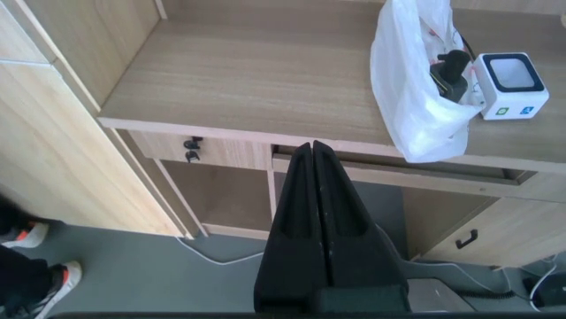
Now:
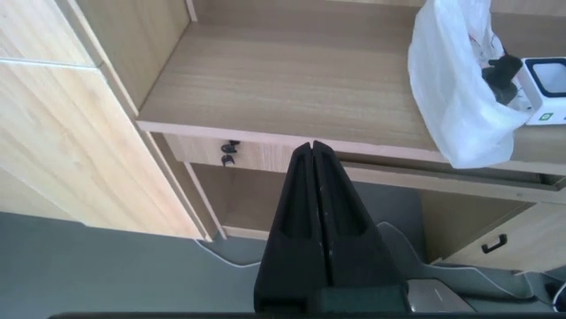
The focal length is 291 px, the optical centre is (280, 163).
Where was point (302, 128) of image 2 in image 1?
[263, 124]
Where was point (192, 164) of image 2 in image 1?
[162, 161]
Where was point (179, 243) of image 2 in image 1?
[161, 241]
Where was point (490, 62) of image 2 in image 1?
[439, 57]
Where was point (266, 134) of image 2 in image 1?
[226, 130]
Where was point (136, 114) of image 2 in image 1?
[98, 111]
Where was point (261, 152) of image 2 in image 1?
[225, 149]
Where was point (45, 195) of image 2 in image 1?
[21, 193]
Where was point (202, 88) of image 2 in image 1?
[166, 85]
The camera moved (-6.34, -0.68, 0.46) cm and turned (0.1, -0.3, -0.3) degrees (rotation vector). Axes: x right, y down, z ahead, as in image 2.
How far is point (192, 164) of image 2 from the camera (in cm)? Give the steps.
In image 1: (162, 161)
Lens distortion: small
With the camera's turn undone = (162, 161) rotated by (-0.1, 0.3, 0.3) degrees = (164, 161)
Disparity in x = 164 - 192 = -28 px
Pixels from centre = 164 - 280 = -116 px
Depth = (focal length × move right - pixels from centre × move ahead) / disparity = (291 × (-6.34) - (-116) × 0.46) / (-28) = (-1844.94 - (-53.36)) / (-28) = -1791.58 / (-28) = 64.0 cm
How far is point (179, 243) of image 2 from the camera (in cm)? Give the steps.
In image 1: (161, 241)
Lens distortion: small
With the camera's turn undone = (161, 241) rotated by (-0.1, 0.3, 0.3) degrees = (162, 241)
Disparity in x = 162 - 179 = -17 px
Pixels from centre = 162 - 280 = -118 px
Depth = (focal length × move right - pixels from centre × move ahead) / disparity = (291 × (-6.34) - (-118) × 0.46) / (-17) = (-1844.94 - (-54.28)) / (-17) = -1790.66 / (-17) = 105.3 cm
